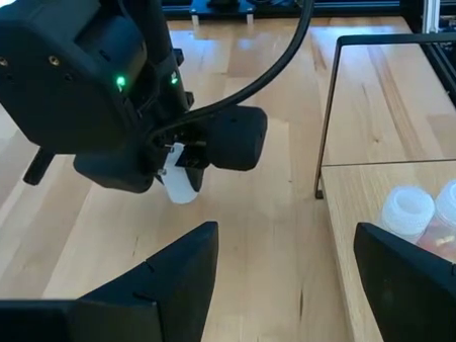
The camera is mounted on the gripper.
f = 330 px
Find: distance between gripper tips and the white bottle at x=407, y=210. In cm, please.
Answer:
I estimate 15.0 centimeters.
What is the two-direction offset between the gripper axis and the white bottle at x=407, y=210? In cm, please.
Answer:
Shift 9.4 centimeters to the right and 3.9 centimeters down.
